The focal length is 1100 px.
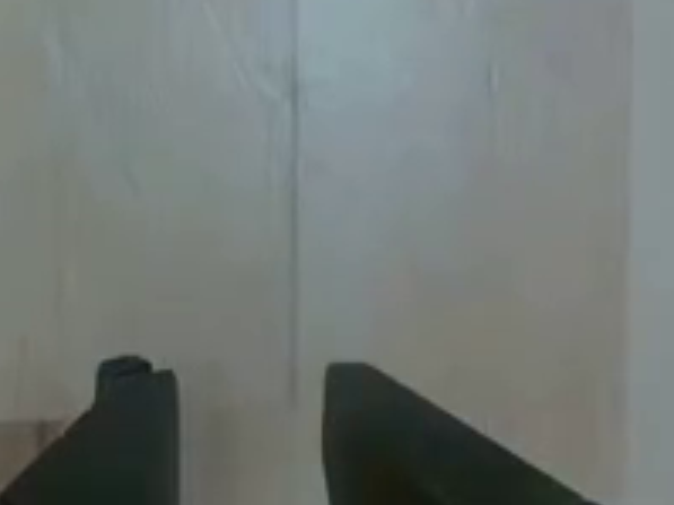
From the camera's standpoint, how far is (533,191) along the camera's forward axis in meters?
0.144

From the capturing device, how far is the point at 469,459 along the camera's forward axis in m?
0.086

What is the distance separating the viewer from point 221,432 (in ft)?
0.440

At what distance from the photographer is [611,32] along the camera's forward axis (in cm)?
14.5

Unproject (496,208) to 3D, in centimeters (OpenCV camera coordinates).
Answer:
(1.9, -0.6, 14.3)

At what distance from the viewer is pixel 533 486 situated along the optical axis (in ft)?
0.268

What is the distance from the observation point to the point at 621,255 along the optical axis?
0.486 feet

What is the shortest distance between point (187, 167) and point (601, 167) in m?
0.053

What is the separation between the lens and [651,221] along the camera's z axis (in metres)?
0.149

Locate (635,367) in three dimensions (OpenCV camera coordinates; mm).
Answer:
(37, 15, 150)

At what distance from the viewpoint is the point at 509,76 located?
0.465 feet

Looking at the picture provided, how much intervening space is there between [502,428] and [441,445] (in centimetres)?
5.9

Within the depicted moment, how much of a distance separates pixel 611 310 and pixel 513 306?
0.013 m

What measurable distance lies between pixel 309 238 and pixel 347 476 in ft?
0.143

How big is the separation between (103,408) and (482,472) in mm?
31

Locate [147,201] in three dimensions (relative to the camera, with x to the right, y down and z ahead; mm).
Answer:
(-23, -6, 129)

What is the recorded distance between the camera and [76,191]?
0.416 ft
